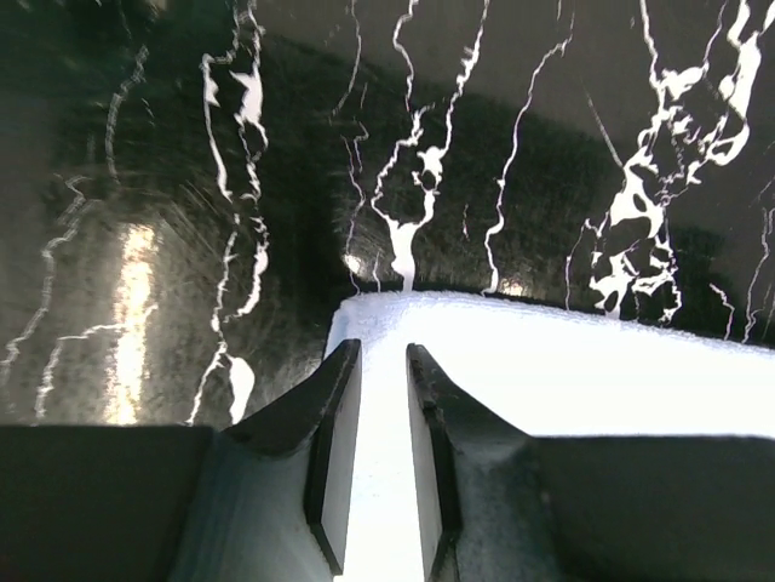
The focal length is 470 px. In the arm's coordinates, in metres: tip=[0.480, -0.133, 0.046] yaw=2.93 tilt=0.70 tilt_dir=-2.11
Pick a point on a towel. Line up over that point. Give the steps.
Towel: at (558, 372)
Spot straight below the gripper: (362, 329)
Offset right in the image ≈ 0.083 m
Offset up in the image ≈ -0.023 m
Image right, in the arm's axes = (cos(yaw), sin(yaw)) = (cos(2.93), sin(2.93)) = (-0.978, 0.210)
Image up, in the arm's axes = (-sin(yaw), cos(yaw)) = (-0.210, -0.978)
Move = offset right · image right + offset up · image up = 0.083 · (-0.978, 0.210) + (-0.023) · (-0.210, -0.978) = (-0.076, 0.040) m
Target = tip + move = (0.480, -0.133) + (-0.076, 0.040) = (0.404, -0.093) m
Distance to move = √((-0.076)² + 0.040²) = 0.086 m
Lined up already (within 0.02 m)? 0.086 ≥ 0.02, so no
